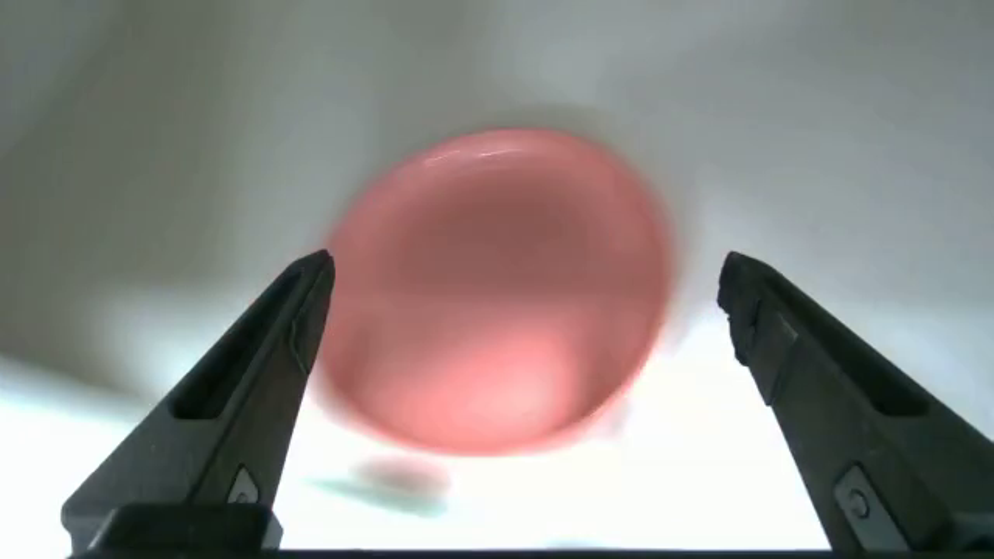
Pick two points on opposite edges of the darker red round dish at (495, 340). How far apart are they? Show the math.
Actual size ≈ 14.4 cm
Edges: (489, 455), (508, 130)
Size in the image = √((508 - 489)² + (455 - 130)²) = 326 px
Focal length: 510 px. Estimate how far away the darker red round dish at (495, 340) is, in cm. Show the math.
Distance from the camera = focal length · actual size / size in the image = 510 · 14.4 / 326 = 22.5 cm
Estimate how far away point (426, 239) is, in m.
0.235
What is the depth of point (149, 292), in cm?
29.7
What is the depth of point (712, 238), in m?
0.203
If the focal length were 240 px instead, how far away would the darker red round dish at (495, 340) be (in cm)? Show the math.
Distance from the camera = focal length · actual size / size in the image = 240 · 14.4 / 326 = 10.6 cm
